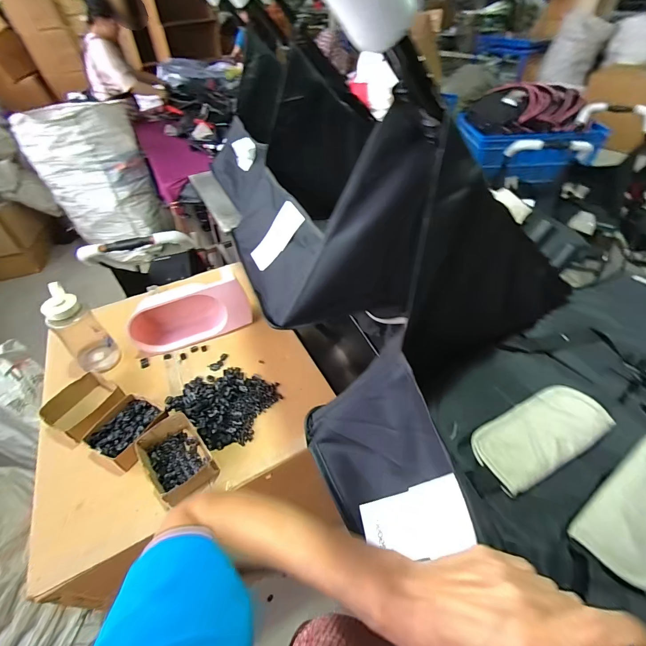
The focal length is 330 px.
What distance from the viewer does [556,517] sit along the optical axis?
1.129 ft

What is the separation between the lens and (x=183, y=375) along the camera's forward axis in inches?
31.66

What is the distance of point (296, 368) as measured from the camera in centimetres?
78.9

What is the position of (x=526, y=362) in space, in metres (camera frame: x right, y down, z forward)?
(0.309, 0.060, 0.503)

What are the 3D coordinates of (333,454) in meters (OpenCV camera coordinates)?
(0.012, 0.148, 0.372)

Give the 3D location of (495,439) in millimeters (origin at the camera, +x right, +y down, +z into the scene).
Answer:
(207, 139, 397)

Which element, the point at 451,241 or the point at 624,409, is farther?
the point at 624,409

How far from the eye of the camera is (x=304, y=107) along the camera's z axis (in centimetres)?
63.4

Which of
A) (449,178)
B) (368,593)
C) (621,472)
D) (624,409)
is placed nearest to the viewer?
(368,593)

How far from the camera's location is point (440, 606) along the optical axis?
0.723ft

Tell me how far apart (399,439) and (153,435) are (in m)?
0.533

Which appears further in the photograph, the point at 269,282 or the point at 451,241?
the point at 269,282

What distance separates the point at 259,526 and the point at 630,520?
36.8 centimetres

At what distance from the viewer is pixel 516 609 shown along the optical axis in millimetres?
204

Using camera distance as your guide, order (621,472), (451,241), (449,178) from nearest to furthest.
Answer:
(449,178)
(451,241)
(621,472)

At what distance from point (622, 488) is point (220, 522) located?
42.0cm

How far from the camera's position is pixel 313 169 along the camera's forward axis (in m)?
0.698

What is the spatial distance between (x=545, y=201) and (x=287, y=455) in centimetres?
238.1

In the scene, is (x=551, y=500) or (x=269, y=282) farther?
(x=269, y=282)

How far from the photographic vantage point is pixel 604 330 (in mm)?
534

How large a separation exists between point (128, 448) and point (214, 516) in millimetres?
418

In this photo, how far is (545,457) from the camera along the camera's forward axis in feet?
1.252

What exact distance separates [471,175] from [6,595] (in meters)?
1.397
